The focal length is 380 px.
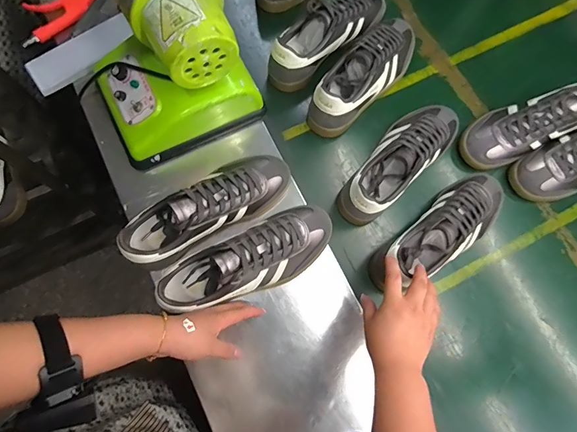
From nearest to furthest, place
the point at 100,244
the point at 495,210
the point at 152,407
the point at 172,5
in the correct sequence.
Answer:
the point at 172,5 → the point at 152,407 → the point at 495,210 → the point at 100,244

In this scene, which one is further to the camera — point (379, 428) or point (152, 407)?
point (152, 407)

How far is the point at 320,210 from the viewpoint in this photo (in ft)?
1.857

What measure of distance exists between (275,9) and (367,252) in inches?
19.42

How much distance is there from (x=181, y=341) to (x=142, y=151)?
0.958 feet

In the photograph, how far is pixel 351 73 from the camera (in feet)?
2.093

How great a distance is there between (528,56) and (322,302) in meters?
0.838

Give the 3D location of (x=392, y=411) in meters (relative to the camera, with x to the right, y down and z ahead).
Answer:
(0.099, 0.186, 0.375)

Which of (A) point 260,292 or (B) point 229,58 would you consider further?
(A) point 260,292

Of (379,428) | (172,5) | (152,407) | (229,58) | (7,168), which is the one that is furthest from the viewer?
(7,168)

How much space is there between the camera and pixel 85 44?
0.649 m

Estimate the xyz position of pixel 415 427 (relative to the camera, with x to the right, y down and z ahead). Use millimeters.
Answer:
(116, 194, 361)

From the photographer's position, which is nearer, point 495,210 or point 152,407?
point 152,407

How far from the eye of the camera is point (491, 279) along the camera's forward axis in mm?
631

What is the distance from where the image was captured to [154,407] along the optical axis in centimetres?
55.0

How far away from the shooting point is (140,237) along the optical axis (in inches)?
21.80

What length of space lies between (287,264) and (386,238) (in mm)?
190

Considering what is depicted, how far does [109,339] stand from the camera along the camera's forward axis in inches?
15.56

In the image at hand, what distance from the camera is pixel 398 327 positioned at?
43.6cm

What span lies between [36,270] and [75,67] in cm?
80.0

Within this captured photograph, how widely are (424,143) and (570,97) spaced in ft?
0.871

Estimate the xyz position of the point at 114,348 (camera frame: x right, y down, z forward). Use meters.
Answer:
(-0.181, 0.137, 0.397)

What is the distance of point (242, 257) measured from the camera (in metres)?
0.496
